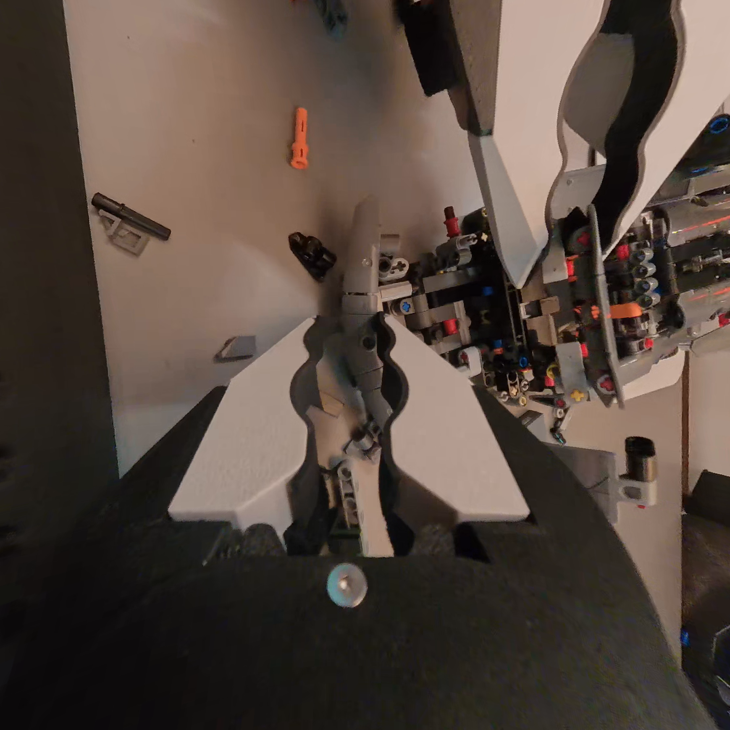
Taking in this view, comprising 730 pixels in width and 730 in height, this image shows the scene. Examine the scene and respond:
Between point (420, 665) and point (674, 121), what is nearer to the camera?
point (420, 665)

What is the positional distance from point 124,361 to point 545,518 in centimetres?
13.5

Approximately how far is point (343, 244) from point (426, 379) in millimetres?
94

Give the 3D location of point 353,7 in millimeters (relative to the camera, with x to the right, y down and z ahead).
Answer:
(-6, -172, 155)

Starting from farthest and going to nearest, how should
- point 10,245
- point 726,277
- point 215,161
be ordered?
1. point 726,277
2. point 215,161
3. point 10,245

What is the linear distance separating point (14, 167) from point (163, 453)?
0.093m

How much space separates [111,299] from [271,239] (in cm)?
6.5

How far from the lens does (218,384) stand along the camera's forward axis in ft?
0.447

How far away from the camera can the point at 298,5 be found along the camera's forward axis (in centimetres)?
14.1

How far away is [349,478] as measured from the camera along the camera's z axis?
0.529ft

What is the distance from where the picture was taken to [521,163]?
4.03 inches

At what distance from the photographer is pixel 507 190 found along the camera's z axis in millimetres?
109

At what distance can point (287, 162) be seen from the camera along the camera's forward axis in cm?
14.4

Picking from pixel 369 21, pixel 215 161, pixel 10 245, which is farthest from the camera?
pixel 369 21

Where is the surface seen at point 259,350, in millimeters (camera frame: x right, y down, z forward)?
(-46, -6, 144)

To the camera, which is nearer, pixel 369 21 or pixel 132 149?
pixel 132 149

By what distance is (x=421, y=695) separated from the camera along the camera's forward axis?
42 millimetres

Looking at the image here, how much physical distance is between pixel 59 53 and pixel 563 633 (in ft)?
0.614

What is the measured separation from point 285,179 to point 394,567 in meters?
0.150

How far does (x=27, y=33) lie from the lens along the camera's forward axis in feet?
0.291

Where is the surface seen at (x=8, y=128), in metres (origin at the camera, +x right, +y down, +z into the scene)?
(-0.099, -0.065, 0.086)

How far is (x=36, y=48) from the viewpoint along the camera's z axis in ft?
0.298

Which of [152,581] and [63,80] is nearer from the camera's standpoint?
[152,581]
